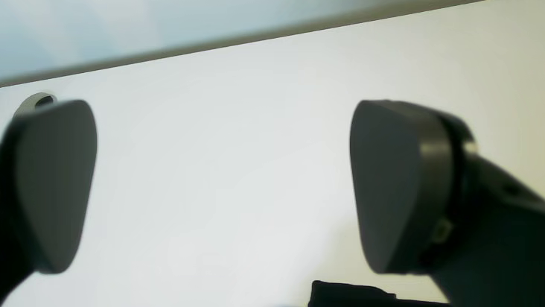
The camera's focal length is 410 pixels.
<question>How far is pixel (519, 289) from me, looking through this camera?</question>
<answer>0.067 m</answer>
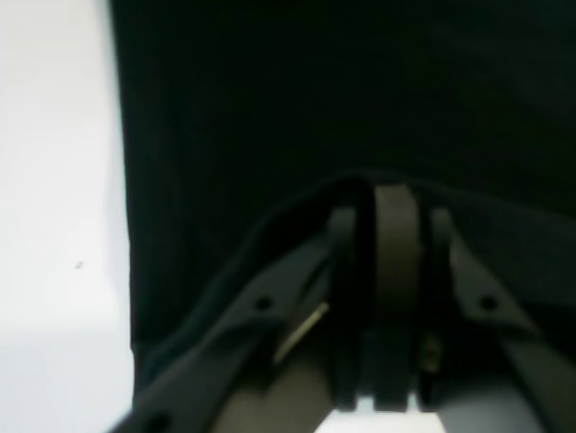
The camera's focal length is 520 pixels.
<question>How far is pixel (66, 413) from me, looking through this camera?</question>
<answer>0.188 m</answer>
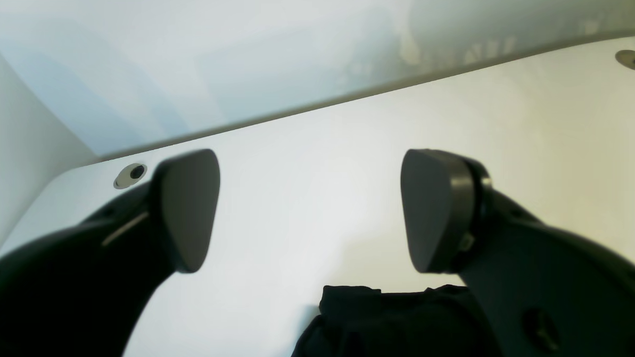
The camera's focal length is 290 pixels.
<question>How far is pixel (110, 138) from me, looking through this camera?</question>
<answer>0.706 m</answer>
